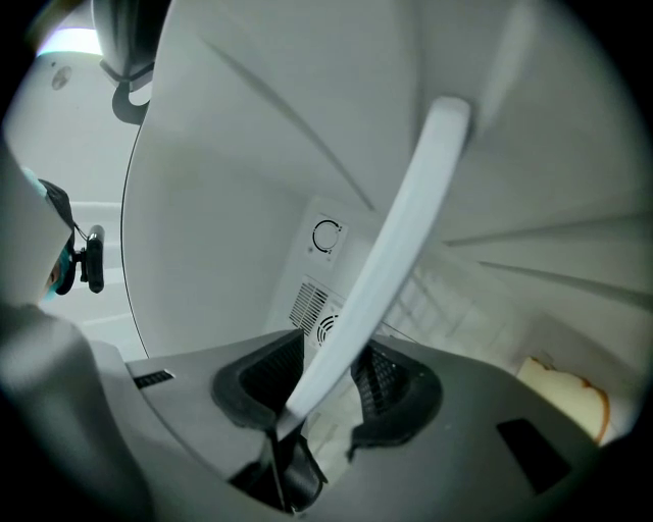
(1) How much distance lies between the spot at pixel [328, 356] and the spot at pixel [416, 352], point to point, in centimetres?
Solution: roughly 4.6 cm
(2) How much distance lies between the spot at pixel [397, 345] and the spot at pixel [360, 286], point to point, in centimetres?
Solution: roughly 4.3 cm
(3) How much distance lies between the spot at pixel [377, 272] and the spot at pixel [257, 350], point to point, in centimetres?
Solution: roughly 6.9 cm
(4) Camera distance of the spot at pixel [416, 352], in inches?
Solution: roughly 2.5 in
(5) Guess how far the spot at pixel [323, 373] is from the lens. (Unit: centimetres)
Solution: roughly 7.0 cm
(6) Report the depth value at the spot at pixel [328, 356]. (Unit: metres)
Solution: roughly 0.071 m
